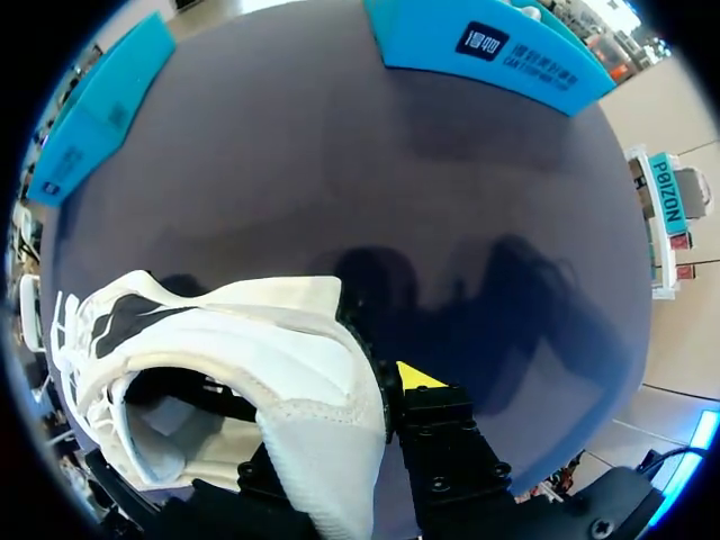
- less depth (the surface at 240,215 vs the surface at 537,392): surface at 240,215
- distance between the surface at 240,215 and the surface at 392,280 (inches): 5.7
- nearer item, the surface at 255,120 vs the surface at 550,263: surface at 255,120
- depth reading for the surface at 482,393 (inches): 7.9
